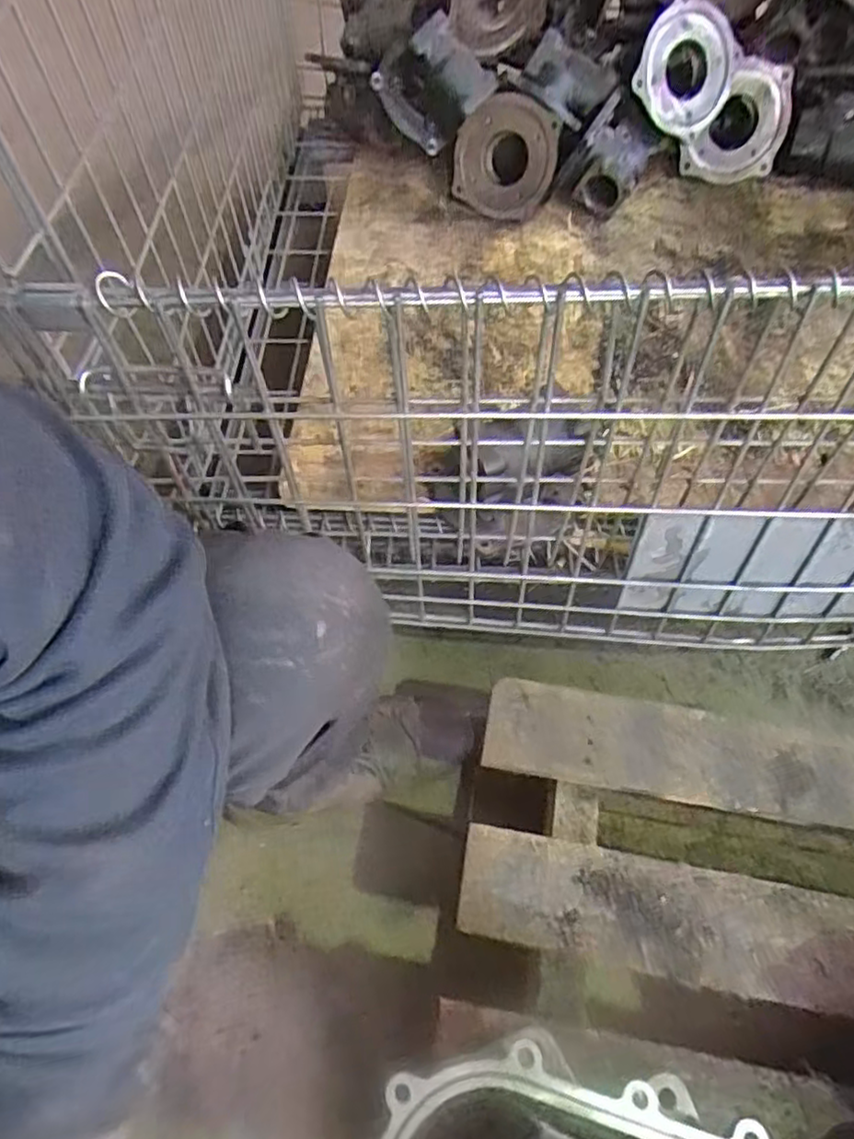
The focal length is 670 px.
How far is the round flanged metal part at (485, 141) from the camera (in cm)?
102.5
